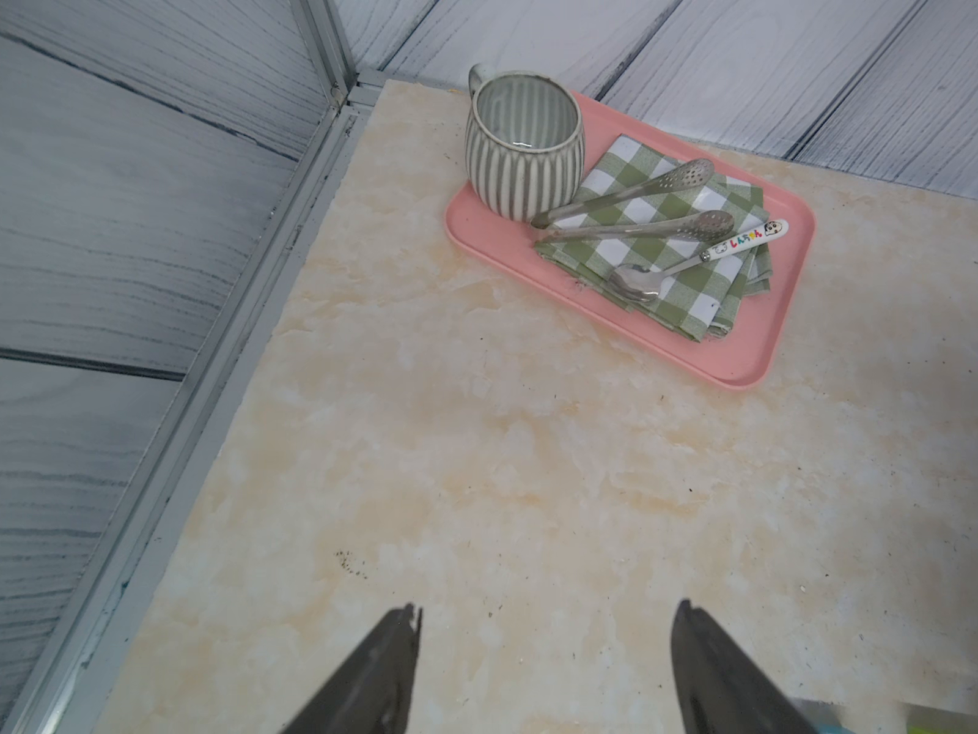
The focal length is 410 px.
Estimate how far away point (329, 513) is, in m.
0.284
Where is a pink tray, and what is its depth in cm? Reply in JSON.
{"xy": [735, 360], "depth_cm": 34.3}
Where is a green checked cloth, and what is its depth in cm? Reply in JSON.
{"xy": [698, 304], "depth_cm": 34.4}
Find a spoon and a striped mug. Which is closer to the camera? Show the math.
Spoon: at (689, 174), depth ≈ 37.8 cm
Striped mug: at (506, 151), depth ≈ 31.4 cm
Compare the depths: 31.4 < 37.8
Closer: striped mug
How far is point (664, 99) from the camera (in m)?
0.446
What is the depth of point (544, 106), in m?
0.354
